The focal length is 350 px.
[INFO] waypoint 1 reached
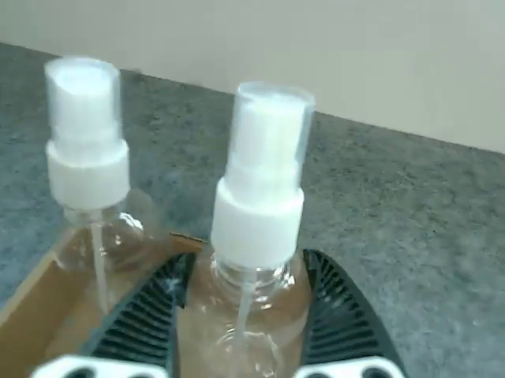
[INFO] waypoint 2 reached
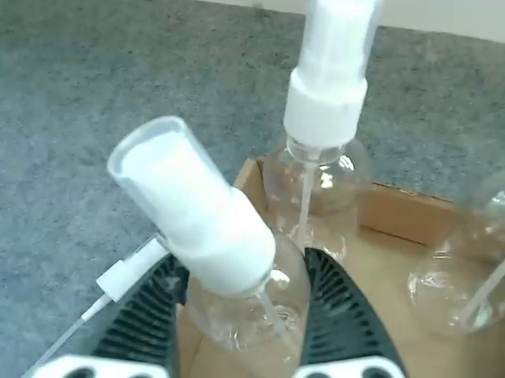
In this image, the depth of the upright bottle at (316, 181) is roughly 5.1 inches.
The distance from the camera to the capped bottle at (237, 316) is 4.1 inches.
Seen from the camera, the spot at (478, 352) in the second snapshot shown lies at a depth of 6.7 inches.
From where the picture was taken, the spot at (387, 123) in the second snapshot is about 9.8 inches away.
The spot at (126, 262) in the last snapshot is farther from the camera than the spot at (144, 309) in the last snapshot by 4.2 inches.
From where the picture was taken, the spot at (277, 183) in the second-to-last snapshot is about 3.7 inches away.
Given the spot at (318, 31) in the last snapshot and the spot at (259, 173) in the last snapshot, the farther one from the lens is the spot at (259, 173) in the last snapshot.
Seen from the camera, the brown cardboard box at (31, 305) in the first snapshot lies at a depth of 6.5 inches.
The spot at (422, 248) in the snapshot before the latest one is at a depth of 9.4 inches.
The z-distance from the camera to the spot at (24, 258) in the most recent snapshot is 8.9 inches.
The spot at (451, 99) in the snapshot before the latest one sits 11.3 inches from the camera.
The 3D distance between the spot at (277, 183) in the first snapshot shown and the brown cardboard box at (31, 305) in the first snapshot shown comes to 5.7 inches.
